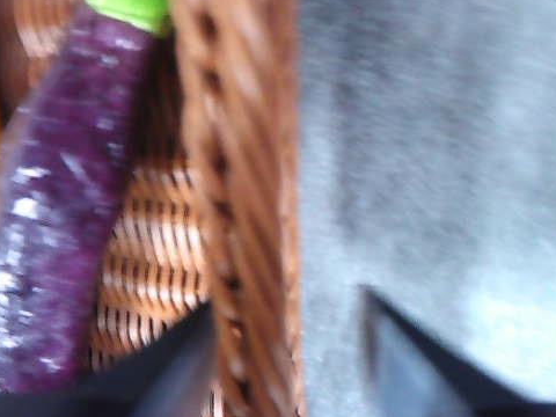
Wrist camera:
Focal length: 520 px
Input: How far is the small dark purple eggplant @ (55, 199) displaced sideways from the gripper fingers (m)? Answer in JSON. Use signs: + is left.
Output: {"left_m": 0.061}
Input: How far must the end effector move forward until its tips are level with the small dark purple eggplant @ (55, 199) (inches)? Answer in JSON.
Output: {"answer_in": 0.6}
